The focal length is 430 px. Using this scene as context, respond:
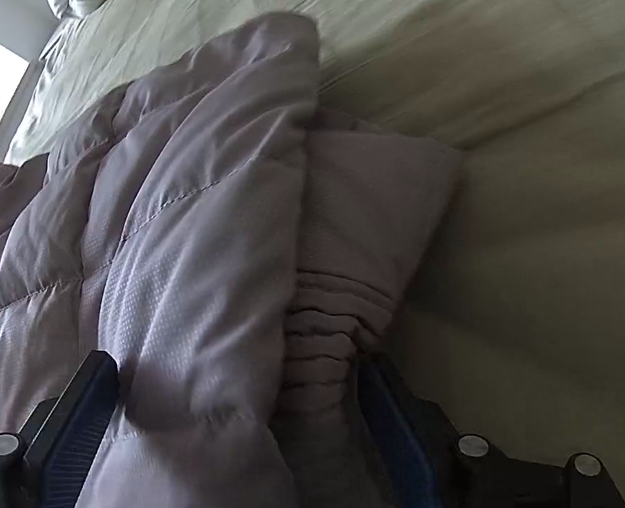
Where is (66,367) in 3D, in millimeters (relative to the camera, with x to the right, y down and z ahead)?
(-92, 44, 139)

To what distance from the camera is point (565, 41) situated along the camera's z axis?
159mm

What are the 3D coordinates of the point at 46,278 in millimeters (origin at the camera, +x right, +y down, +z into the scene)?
(-112, 11, 157)

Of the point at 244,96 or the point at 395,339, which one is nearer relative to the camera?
the point at 244,96

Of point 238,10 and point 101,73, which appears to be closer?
point 238,10

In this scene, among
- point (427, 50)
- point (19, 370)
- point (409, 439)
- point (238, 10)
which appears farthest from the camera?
point (238, 10)

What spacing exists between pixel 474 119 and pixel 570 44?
0.216 feet

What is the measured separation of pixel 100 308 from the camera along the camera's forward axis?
14.0cm

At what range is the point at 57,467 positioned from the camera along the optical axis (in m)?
0.066

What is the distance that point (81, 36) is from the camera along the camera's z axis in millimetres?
744

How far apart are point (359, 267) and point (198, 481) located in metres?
0.069

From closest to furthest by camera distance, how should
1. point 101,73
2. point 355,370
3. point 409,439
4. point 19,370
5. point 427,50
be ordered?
point 409,439, point 355,370, point 19,370, point 427,50, point 101,73

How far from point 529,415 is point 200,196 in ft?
0.433

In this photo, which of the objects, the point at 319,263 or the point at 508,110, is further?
the point at 508,110

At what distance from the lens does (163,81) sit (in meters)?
0.194

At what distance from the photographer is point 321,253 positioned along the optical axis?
0.115 metres

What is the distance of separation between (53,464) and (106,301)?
77mm

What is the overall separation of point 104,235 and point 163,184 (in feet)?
0.125

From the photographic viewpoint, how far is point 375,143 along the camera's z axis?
0.452 ft

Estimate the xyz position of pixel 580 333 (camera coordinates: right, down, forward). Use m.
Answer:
(0.095, 0.027, 0.127)

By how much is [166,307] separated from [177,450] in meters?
0.038

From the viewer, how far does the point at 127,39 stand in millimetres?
520

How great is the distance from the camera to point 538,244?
14.6 cm
